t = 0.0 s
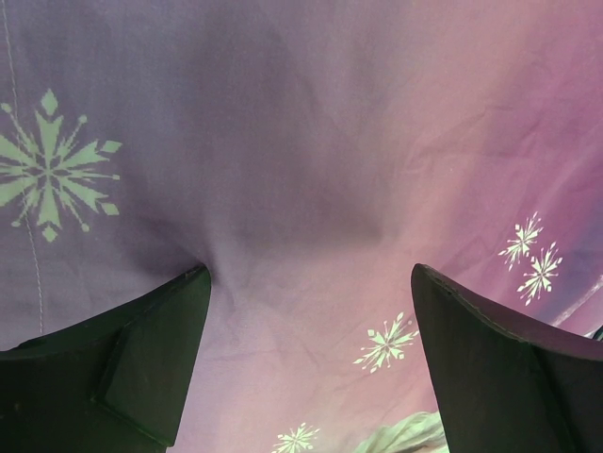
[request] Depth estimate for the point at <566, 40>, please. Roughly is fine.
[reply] 16 cm
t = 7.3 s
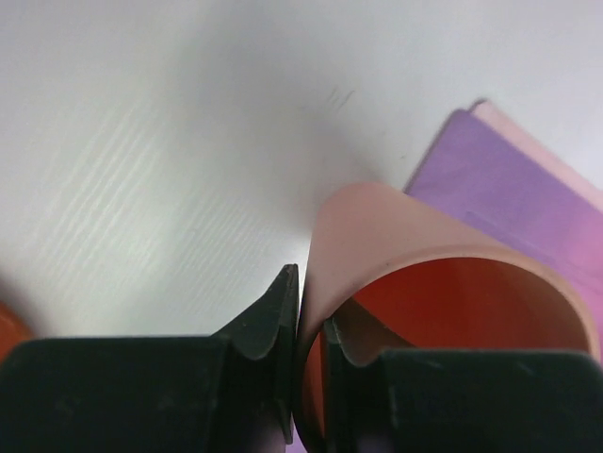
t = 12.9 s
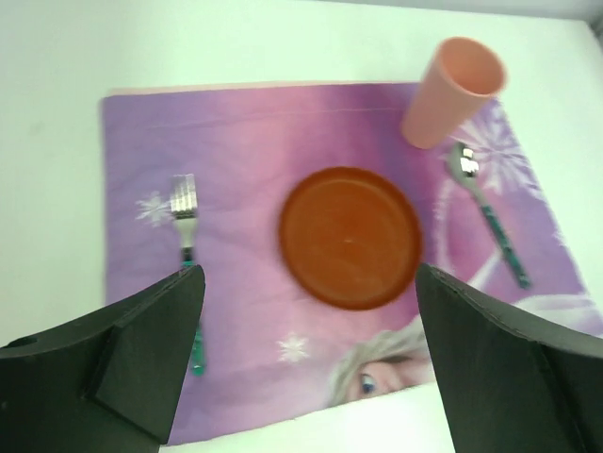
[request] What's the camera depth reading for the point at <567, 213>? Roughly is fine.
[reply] 53 cm
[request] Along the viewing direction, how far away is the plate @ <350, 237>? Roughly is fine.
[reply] 44 cm
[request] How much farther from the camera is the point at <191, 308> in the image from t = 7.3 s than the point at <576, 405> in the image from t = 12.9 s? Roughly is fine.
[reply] 18 cm
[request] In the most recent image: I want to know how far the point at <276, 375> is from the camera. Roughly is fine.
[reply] 37 cm
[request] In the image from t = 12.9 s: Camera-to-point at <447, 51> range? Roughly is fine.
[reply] 43 cm
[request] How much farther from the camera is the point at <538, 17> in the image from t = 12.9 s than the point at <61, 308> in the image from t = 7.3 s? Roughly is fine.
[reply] 47 cm
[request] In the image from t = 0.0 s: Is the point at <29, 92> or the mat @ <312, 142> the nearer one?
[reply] the point at <29, 92>
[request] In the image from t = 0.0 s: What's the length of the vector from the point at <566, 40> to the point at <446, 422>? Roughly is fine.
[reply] 17 cm
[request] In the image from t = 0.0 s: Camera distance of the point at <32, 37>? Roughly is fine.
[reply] 10 cm
